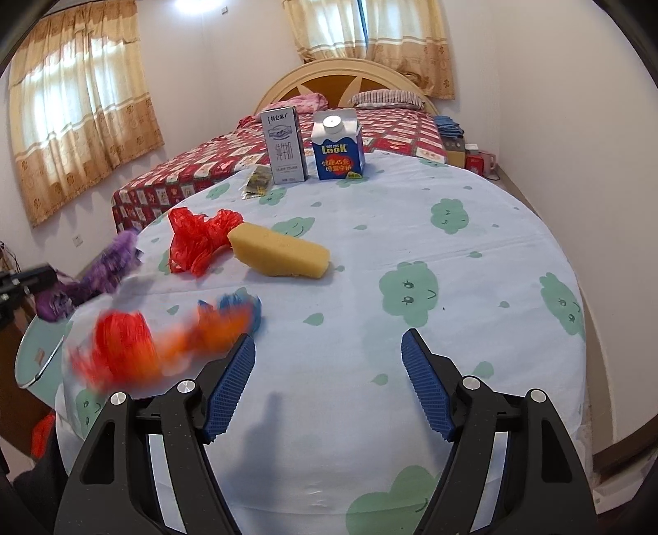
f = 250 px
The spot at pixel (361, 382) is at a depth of 12.9 cm.
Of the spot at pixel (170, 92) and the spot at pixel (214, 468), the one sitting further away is the spot at pixel (170, 92).
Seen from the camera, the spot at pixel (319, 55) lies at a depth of 188.8 cm.
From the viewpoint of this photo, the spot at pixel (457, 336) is 13.8 cm away.
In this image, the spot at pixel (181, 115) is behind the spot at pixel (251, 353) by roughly 197.4 cm.
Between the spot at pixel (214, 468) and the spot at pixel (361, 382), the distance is 9.4 cm.
